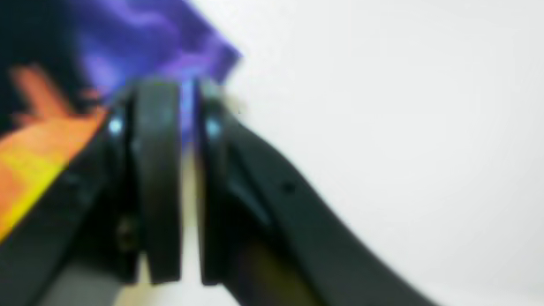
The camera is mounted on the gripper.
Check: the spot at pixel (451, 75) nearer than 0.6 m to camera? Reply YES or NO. YES.
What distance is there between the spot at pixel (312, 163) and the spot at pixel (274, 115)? About 0.026 m.
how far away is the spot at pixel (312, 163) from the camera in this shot About 0.217 m.
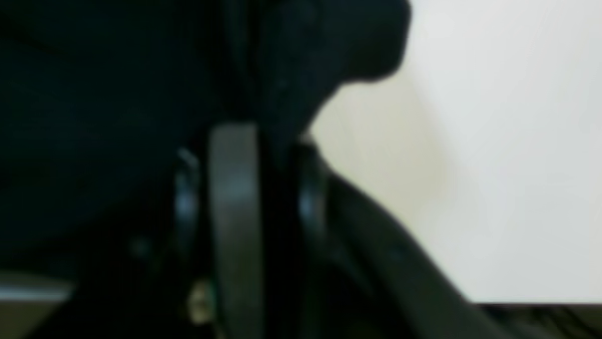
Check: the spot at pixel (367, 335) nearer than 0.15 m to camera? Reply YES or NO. YES.
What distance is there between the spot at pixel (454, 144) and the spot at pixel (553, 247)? About 0.061 m.
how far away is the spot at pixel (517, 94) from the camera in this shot About 0.187 m.
